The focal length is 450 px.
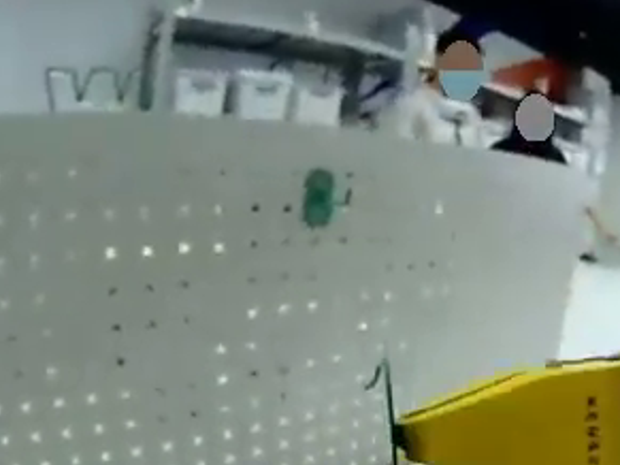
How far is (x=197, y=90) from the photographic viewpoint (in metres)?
2.102

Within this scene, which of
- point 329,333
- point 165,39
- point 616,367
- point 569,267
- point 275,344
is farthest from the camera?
point 165,39

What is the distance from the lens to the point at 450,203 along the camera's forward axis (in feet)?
1.368

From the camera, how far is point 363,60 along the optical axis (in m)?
2.962

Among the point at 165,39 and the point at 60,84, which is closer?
the point at 165,39

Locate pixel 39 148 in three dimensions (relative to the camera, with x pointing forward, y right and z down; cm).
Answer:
(24.4, -17.1, -5.4)

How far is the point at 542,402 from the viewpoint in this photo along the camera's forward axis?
0.071 metres

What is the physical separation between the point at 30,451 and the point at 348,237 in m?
0.306

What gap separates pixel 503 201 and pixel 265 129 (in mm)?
283

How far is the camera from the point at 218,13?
2087mm

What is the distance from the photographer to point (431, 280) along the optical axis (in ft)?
1.386

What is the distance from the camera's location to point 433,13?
3.479 m

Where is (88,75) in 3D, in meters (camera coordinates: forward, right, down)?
(2.343, -1.333, -0.927)

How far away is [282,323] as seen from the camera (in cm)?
35.1

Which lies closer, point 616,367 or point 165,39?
point 616,367

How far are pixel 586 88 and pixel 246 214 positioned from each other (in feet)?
16.170

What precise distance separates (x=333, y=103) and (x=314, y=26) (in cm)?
46.4

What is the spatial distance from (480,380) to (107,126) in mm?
473

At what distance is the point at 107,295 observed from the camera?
0.281 metres

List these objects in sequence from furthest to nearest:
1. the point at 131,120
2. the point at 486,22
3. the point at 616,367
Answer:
1. the point at 486,22
2. the point at 131,120
3. the point at 616,367

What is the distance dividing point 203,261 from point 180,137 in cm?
8.6

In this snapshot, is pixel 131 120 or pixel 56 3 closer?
pixel 131 120

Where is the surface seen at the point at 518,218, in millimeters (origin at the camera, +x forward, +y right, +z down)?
(478, 236, -18)
